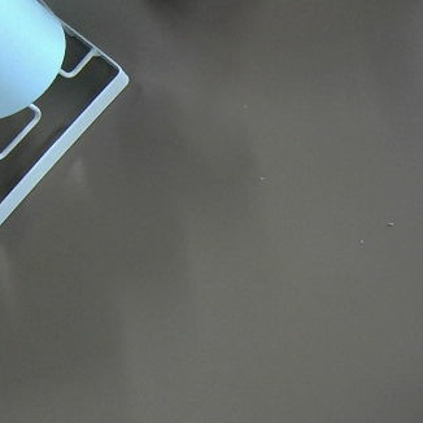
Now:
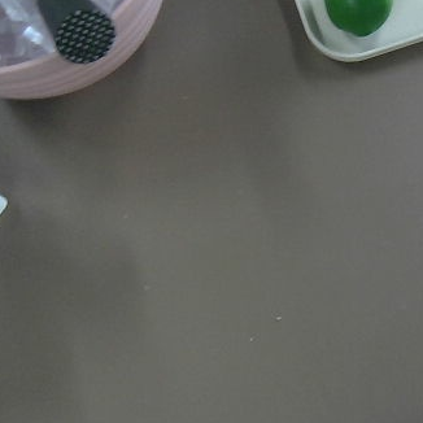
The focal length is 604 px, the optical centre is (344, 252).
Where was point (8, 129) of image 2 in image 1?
[135, 7]
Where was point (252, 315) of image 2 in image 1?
[365, 218]
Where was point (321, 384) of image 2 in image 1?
out of view
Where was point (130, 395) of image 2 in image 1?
[237, 281]
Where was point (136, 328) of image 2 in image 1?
[249, 217]
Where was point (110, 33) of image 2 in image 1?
out of view
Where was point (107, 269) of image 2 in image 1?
[223, 155]
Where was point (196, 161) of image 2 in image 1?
[321, 58]
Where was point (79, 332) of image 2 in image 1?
[192, 215]
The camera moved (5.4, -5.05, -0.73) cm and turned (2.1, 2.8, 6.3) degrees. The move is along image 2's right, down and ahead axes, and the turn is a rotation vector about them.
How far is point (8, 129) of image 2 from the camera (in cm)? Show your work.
Match in image 1: (135, 7)
Lens distortion: small
With the camera's turn undone = (135, 7) rotated by (-2.1, -2.8, -6.3) degrees = (80, 54)
Shift in y = 54 - 129 = -75 px
Pixels from centre = 54 - 252 = -198 px
Depth = (focal length × move down - pixels from centre × move ahead) / shift = (604 × (-5.05) - (-198) × (-0.73)) / (-75) = (-3050.2 - 144.54) / (-75) = -3194.74 / (-75) = 42.6 cm
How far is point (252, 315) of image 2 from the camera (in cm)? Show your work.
Match in image 1: (365, 218)
Lens distortion: small
With the camera's turn undone = (365, 218) rotated by (-2.1, -2.8, -6.3) degrees = (333, 240)
Shift in x = 333 - 252 = 81 px
Pixels from centre = 333 - 344 = -11 px
Depth = (focal length × move right - pixels from centre × move ahead) / shift = (604 × 5.4 - (-11) × (-0.73)) / 81 = (3261.6 - 8.03) / 81 = 3253.57 / 81 = 40.2 cm
